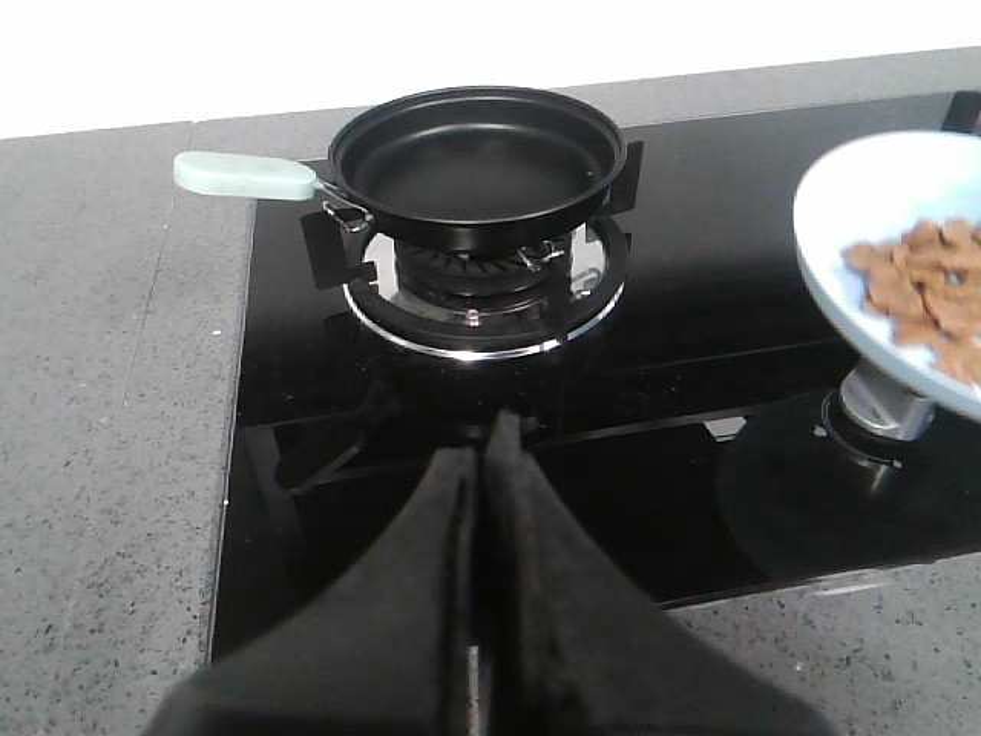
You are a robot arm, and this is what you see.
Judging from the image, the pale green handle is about 6.3 centimeters long.
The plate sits 35.4 centimeters from the camera.
